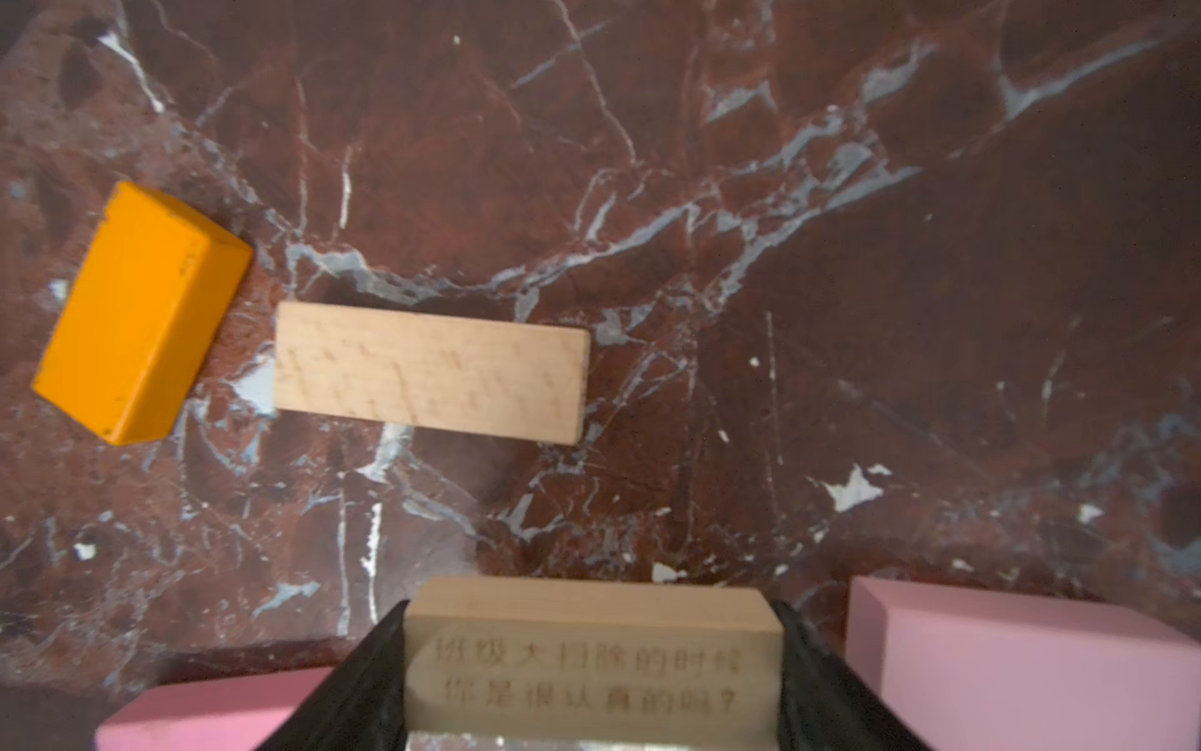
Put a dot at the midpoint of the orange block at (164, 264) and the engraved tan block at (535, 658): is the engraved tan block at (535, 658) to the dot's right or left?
right
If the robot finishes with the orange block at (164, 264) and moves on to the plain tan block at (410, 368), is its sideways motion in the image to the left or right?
right
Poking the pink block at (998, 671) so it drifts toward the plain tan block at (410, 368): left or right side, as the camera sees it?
right
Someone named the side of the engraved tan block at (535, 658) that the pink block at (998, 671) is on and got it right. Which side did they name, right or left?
right
